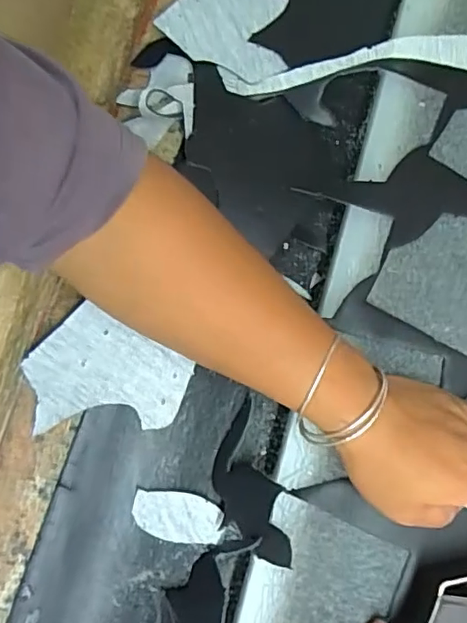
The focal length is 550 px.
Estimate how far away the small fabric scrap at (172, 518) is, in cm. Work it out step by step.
Endpoints: (132, 512), (223, 522)
Real size ≈ 6.7 cm
Apparent size = √((223 − 132)² + (522 − 512)²) = 92 px
Depth = focal length × real size / apparent size = 550 × 6.7 / 92 = 40.1 cm
